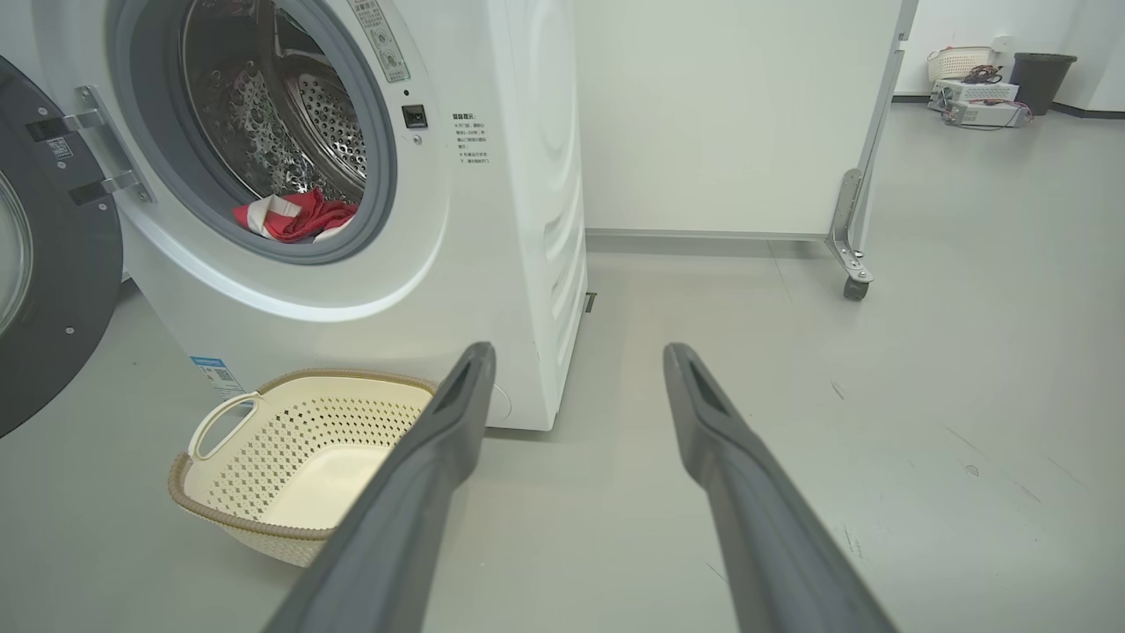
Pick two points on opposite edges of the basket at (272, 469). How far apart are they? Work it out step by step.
True span ≈ 23.8 cm
Edges: (227, 531), (345, 371)
Span in the image = √((345 − 227)² + (531 − 371)²) = 199 px
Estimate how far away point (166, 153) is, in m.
0.482
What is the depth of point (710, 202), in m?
1.005
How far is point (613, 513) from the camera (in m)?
0.575
